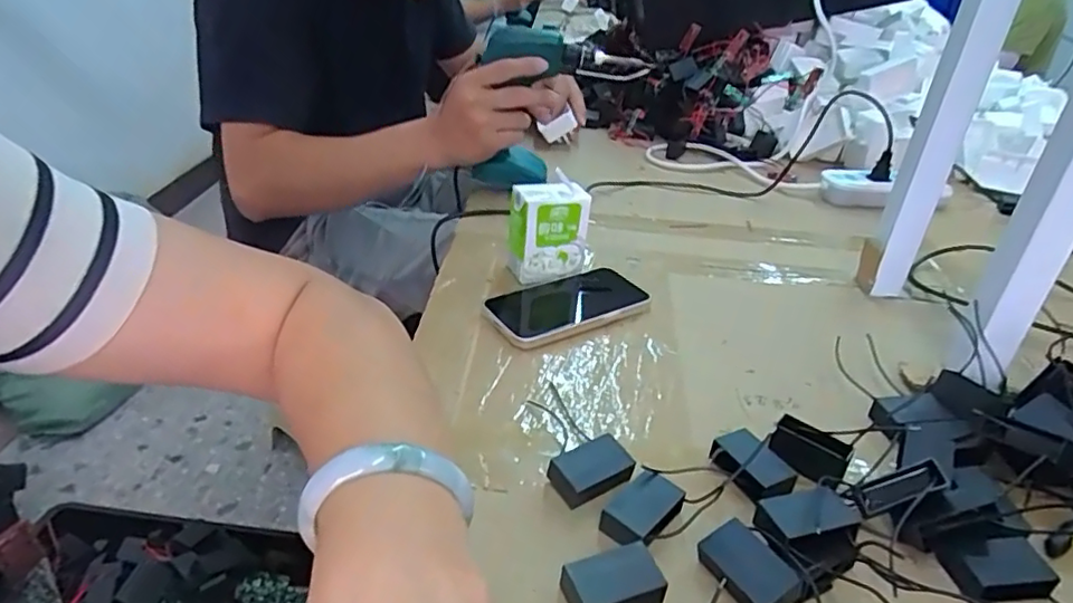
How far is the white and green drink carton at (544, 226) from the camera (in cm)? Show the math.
Edge pixels: (556, 168), (556, 279)
Actual span ≈ 10.4 cm
Apparent span = 279 - 168 = 111 px
Focal length ≈ 650 px
Distance from the camera = focal length × actual span / apparent span = 650 × 10.4 / 111 = 60.9 cm
